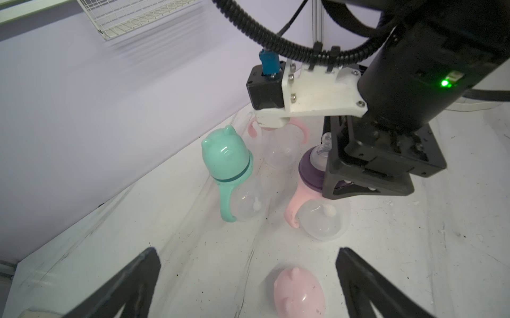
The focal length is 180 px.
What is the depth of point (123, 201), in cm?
48.5
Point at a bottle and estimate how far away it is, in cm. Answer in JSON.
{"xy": [227, 157], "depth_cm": 24.3}
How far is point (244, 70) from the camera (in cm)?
62.8
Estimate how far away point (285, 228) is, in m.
0.327
